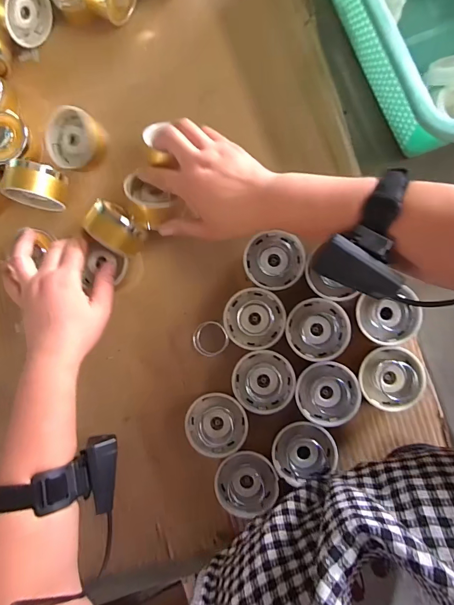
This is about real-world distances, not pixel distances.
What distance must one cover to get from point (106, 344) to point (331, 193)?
297mm

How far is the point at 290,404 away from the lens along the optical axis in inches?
15.82

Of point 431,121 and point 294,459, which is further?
point 294,459

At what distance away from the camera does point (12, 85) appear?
0.469 metres

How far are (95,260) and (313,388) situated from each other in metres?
0.287

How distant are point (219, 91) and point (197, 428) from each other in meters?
0.410

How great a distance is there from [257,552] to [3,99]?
55.9 cm

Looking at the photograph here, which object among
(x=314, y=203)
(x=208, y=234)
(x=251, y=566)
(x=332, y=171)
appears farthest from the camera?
(x=332, y=171)

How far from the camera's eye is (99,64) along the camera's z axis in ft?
1.516

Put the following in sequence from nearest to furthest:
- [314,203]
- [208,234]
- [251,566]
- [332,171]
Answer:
[251,566]
[314,203]
[208,234]
[332,171]

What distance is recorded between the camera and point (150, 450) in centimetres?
43.1

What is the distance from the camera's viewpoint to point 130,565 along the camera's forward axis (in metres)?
0.407

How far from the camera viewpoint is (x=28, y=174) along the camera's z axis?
40.5 cm

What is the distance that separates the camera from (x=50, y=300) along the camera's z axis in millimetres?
366

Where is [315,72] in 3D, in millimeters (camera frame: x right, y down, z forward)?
(109, -282, 449)

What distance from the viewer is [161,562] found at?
0.414 m

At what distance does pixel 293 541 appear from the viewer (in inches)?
10.48

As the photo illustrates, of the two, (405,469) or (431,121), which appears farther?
(431,121)

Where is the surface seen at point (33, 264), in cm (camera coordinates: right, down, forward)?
(-20.8, -4.1, 39.3)

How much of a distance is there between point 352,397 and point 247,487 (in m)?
0.148

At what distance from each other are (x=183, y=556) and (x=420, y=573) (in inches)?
12.50

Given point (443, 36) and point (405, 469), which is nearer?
point (405, 469)

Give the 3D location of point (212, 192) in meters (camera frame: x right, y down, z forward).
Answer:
(-0.014, -0.107, 0.355)
